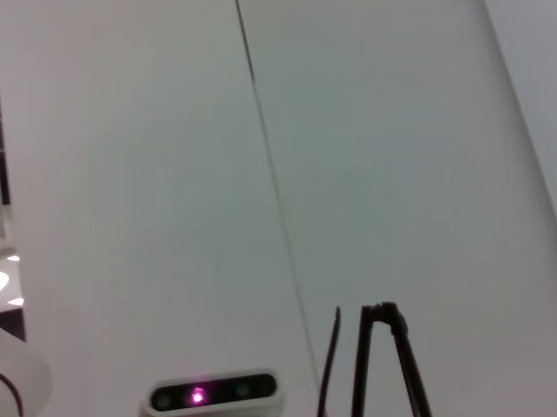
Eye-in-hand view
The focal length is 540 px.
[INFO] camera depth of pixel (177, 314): 26.5 inches
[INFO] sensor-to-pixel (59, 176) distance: 27.9 inches
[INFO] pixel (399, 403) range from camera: 26.0 inches
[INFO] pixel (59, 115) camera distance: 28.5 inches
